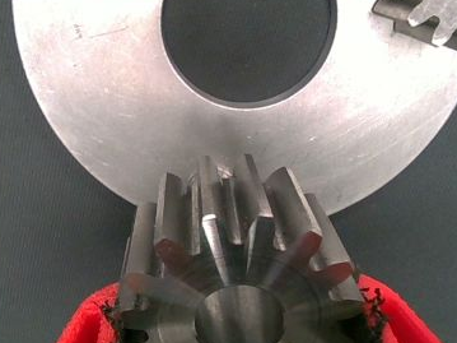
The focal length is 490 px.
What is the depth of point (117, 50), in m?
0.143
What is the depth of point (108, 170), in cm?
15.7
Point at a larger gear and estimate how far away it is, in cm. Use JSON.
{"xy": [239, 287], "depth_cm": 8.2}
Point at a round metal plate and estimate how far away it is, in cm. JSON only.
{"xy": [112, 94], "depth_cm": 14.8}
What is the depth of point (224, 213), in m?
0.083
